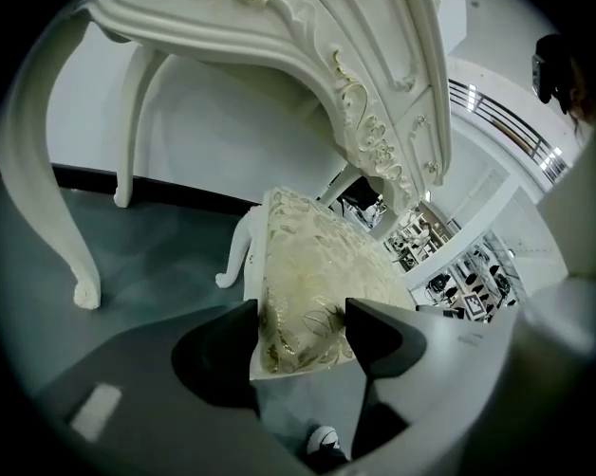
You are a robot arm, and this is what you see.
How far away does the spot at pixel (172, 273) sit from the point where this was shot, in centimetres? 39.8 cm
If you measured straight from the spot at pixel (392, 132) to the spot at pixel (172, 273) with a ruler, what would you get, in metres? 0.701 m
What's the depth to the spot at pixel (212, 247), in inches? 21.4 in
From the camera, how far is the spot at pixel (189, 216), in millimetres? 545 mm
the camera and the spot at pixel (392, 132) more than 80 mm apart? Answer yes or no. Yes
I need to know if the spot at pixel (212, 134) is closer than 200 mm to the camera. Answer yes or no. No
